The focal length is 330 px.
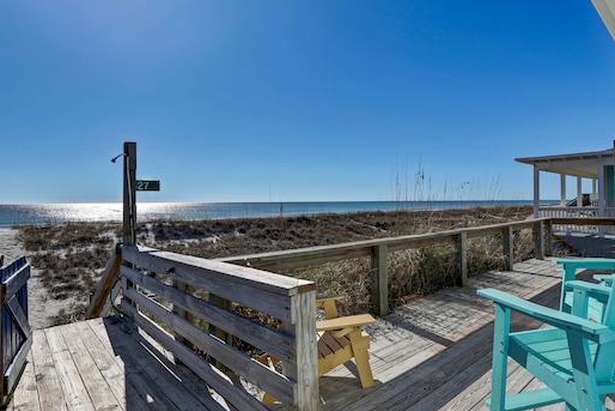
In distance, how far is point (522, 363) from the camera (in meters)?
1.29

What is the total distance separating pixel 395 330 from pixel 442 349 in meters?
0.47

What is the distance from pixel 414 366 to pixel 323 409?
76 centimetres

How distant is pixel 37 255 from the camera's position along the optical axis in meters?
11.6

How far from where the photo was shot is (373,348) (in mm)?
2495

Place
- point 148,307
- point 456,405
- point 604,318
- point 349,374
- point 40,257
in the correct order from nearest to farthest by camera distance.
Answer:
point 604,318, point 456,405, point 349,374, point 148,307, point 40,257

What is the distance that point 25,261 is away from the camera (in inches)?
106

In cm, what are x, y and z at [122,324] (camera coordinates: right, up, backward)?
(-171, -110, -311)

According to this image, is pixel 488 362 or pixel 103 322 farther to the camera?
pixel 103 322

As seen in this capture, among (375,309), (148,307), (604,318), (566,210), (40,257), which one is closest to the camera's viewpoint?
(604,318)

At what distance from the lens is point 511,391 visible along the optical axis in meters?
1.85

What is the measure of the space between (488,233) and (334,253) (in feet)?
9.30

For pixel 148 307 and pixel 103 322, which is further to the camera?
pixel 103 322

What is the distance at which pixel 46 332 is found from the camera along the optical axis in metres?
2.99

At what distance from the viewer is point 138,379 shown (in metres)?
2.14

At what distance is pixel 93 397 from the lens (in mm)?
1941

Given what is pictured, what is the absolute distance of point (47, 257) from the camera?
37.9 feet

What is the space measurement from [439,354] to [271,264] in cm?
141

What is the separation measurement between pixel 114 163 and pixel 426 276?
3.61 m

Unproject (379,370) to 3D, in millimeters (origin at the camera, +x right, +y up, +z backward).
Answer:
(482, -1088, -2156)

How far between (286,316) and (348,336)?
2.55 feet

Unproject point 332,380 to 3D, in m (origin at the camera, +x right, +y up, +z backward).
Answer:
(0.16, -1.11, -2.09)

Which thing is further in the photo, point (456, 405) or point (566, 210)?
point (566, 210)
